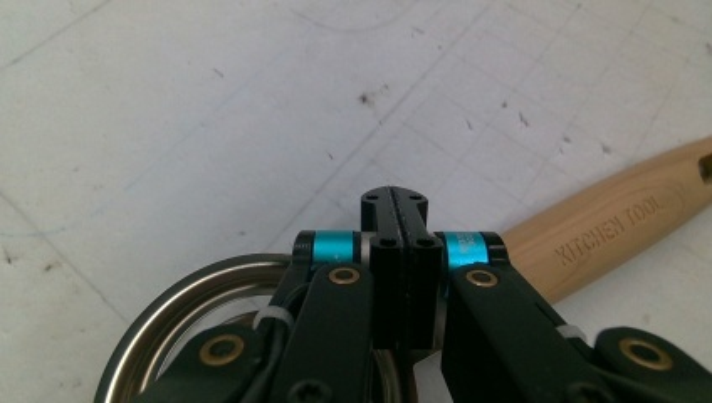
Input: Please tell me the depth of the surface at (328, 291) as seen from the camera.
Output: 6.2 cm
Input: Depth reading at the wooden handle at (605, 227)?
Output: 10.2 cm
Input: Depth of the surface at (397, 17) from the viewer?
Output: 15.1 cm
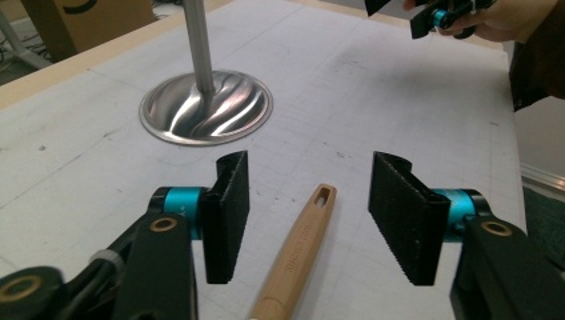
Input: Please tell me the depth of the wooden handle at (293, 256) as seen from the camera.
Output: 18.5 cm
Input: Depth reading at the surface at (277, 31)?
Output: 49.8 cm
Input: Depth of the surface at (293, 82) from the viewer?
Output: 37.8 cm
